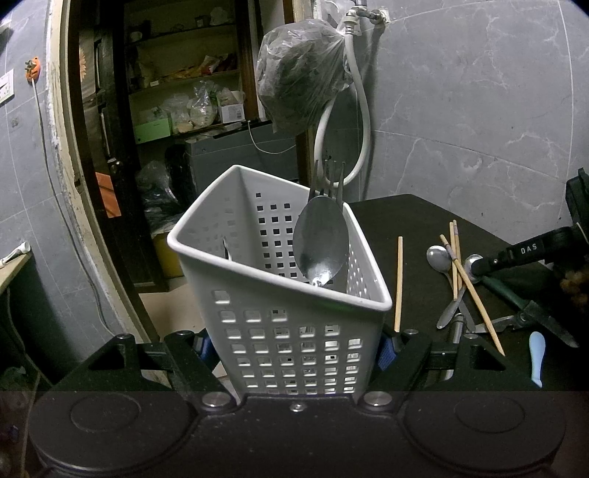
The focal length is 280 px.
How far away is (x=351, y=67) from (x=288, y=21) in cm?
33.4

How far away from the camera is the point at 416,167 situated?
0.576 m

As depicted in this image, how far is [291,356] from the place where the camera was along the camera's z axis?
103 mm

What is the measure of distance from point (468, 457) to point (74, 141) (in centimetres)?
88.6

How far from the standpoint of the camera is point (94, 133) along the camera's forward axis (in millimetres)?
1052

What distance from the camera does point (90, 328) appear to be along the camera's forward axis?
71.1 centimetres

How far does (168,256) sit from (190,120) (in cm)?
94.6

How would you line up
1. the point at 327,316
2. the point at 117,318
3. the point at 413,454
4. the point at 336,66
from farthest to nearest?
the point at 117,318
the point at 336,66
the point at 327,316
the point at 413,454

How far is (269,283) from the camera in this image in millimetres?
83

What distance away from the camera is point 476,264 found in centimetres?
30.0

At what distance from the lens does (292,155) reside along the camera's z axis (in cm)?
106.4

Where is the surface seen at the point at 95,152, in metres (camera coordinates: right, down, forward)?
(-1.075, -0.544, 1.101)

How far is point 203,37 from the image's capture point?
4.412 feet

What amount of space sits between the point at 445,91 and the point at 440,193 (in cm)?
22.2

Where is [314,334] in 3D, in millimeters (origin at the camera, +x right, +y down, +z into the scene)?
(6, 29, 95)

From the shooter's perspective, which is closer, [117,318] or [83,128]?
[83,128]

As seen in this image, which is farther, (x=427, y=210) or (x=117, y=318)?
(x=117, y=318)

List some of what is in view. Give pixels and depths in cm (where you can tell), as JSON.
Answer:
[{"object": "green-handled knife", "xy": [530, 313], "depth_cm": 22.4}, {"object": "light blue handle", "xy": [536, 359]}, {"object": "large steel spoon", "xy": [320, 239]}, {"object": "white hose", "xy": [367, 122], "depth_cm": 63.7}, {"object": "white perforated basket", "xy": [258, 274]}, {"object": "fork", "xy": [330, 180]}]
